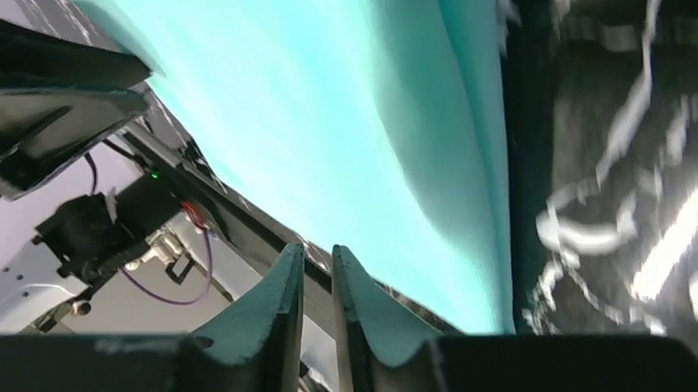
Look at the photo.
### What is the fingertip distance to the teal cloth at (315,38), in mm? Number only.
66

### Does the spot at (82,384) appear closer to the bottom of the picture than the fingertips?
yes

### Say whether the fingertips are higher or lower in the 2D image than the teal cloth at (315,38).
lower

